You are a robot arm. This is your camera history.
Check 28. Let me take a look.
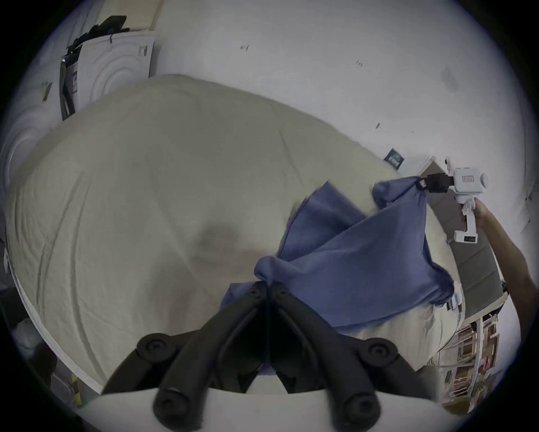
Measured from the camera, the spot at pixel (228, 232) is 18.8 cm away.
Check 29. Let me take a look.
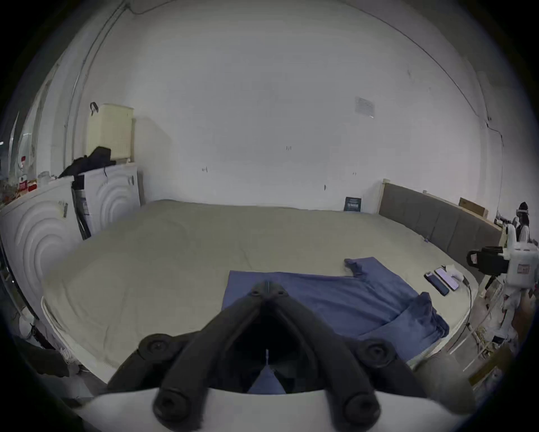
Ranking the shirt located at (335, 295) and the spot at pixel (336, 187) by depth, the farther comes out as the spot at pixel (336, 187).
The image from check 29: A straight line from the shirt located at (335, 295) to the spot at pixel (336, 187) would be 105.9 cm long.
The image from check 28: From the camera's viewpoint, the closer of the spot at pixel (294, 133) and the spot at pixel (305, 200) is the spot at pixel (305, 200).
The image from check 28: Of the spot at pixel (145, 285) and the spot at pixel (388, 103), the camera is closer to the spot at pixel (145, 285).
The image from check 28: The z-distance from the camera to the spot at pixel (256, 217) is 21.5 cm.
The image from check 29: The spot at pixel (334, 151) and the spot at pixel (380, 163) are 51.3 cm apart.
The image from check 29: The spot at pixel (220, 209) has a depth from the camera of 105.6 cm.
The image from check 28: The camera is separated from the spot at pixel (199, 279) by 14.7 cm.
